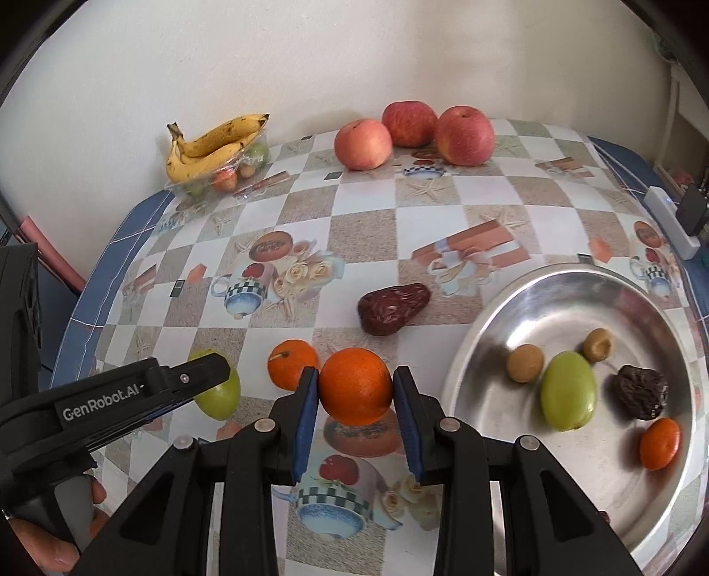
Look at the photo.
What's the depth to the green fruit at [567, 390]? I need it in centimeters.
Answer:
11.7 cm
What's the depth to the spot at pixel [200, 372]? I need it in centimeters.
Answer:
12.8 cm
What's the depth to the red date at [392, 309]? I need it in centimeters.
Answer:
17.9 cm
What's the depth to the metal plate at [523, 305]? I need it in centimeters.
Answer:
16.2 cm
